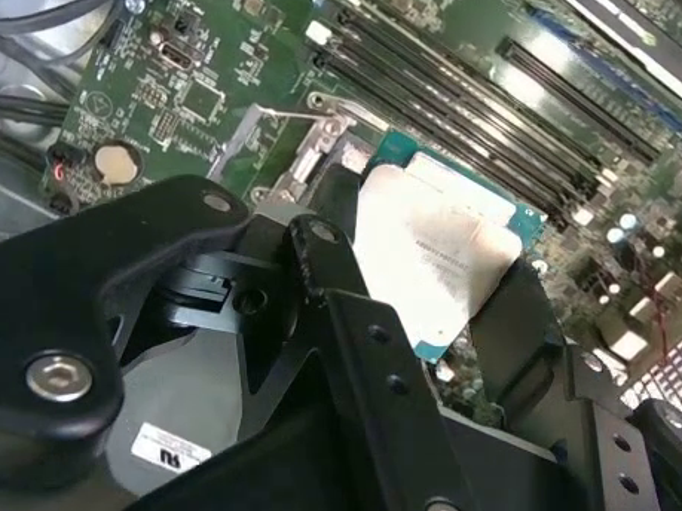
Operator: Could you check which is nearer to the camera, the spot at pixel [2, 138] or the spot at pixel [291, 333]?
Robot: The spot at pixel [291, 333]
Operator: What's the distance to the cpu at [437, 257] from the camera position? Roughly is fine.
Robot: 0.14m
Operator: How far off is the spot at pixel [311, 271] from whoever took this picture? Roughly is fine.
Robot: 0.10m
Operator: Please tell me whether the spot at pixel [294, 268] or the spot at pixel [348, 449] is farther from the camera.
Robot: The spot at pixel [294, 268]
